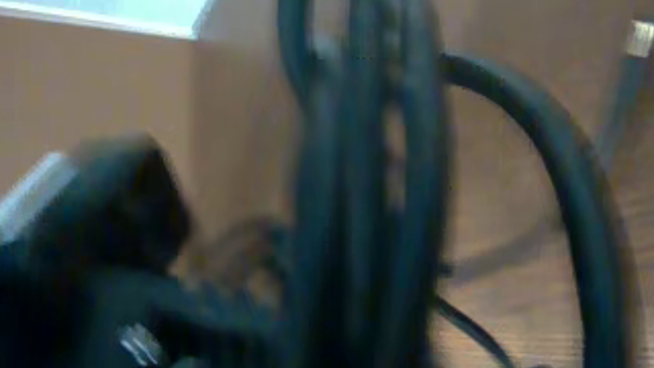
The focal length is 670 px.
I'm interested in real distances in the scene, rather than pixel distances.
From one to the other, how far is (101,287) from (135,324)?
0.045 ft

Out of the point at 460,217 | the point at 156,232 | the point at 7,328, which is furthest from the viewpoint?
the point at 460,217

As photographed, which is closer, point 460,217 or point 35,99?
point 460,217

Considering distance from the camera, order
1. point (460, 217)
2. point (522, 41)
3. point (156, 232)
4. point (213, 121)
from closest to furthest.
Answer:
point (156, 232) → point (522, 41) → point (460, 217) → point (213, 121)

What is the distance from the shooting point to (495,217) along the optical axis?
1.020 feet

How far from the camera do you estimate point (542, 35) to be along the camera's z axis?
0.935ft

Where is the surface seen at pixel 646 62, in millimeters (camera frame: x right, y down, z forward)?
(117, -44, 233)

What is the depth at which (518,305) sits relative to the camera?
29.3 cm

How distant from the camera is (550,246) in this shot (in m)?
0.276

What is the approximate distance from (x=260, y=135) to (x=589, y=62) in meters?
0.433

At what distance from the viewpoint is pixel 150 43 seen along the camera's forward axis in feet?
3.106

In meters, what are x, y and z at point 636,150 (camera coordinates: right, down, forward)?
(0.114, -0.012, 0.236)

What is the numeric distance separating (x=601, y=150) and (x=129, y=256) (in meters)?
0.176

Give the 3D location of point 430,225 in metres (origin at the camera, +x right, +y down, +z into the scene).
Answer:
(0.013, 0.005, 0.083)

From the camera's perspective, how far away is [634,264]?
0.235 metres

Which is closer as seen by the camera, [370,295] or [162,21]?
[370,295]

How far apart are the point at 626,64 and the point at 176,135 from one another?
29.97 inches

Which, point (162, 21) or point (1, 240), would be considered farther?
point (162, 21)

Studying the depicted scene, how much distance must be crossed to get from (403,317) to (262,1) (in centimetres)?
62.6

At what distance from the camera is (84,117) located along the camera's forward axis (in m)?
0.889

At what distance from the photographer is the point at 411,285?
0.082 metres

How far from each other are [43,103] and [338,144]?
87.1 cm

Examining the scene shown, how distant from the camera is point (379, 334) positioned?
83 mm
